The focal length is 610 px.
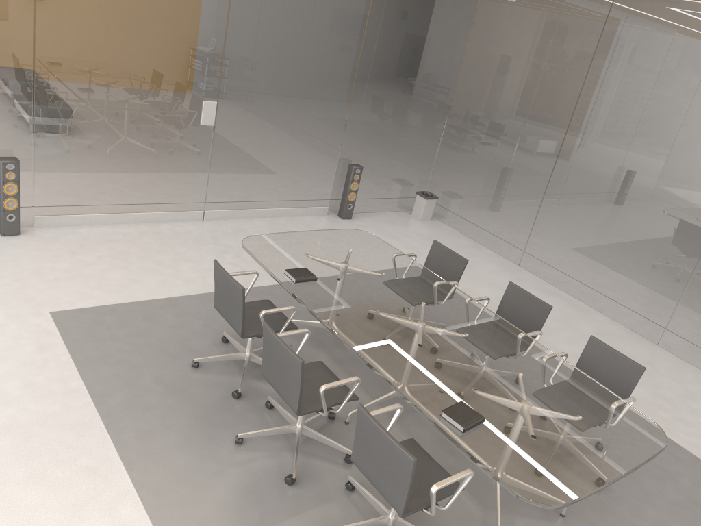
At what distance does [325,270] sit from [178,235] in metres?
2.42

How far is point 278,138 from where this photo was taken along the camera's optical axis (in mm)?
6895

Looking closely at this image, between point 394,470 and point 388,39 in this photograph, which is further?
point 388,39

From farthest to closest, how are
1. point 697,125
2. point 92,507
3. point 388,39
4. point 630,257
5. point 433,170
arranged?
point 433,170, point 388,39, point 630,257, point 697,125, point 92,507

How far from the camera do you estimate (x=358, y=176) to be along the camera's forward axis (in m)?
7.61

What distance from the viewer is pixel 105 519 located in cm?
302

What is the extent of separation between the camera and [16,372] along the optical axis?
3.85m

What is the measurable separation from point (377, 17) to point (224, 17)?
6.25 ft

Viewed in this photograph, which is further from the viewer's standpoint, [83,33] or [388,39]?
[388,39]

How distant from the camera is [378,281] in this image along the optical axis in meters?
4.52

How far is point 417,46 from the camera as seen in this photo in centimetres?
749

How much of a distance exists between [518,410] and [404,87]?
5.27 m

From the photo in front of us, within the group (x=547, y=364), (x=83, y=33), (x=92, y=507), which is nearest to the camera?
(x=92, y=507)

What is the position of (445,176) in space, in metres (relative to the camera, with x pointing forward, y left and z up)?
(8.46, -1.33, 1.21)

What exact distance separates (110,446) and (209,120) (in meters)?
3.79

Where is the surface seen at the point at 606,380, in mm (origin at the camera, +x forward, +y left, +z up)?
(4174, -1763, -807)

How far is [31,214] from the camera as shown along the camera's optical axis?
5.69m

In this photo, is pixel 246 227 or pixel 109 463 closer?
pixel 109 463

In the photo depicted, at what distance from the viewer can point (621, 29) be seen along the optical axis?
6348 mm

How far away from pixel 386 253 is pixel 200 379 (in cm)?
183

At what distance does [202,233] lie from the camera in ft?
21.2

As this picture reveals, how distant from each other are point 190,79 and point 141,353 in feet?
9.78

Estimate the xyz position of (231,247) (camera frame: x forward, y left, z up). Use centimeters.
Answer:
(628, 123, 16)
